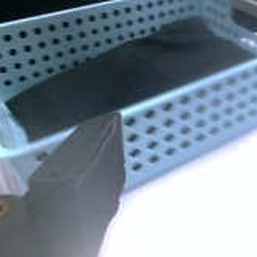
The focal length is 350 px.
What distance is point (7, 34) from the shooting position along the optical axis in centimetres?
37.7

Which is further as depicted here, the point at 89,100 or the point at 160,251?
the point at 89,100

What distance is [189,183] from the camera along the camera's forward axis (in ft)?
0.94

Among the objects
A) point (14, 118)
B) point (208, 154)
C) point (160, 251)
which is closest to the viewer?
point (160, 251)

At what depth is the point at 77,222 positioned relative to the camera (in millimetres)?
72

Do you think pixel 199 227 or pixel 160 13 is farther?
pixel 160 13

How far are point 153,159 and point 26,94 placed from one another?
179 millimetres

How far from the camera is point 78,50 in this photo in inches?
16.16

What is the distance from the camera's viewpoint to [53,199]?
7.1 centimetres

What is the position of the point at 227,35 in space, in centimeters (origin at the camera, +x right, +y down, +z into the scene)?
(12.3, -11.6, 41.1)

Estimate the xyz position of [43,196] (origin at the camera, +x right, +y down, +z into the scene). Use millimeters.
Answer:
(-15, 13, 71)

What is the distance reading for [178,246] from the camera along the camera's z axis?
0.806 feet

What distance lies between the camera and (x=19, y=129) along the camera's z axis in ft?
1.20

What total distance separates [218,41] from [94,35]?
14.7 centimetres

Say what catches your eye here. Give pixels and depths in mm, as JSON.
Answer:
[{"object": "basket", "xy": [227, 113], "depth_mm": 290}, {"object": "cloth", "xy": [132, 68], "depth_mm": 391}]

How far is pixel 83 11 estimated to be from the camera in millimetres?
392

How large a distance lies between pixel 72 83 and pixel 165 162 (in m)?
0.16

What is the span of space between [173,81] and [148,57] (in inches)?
2.12
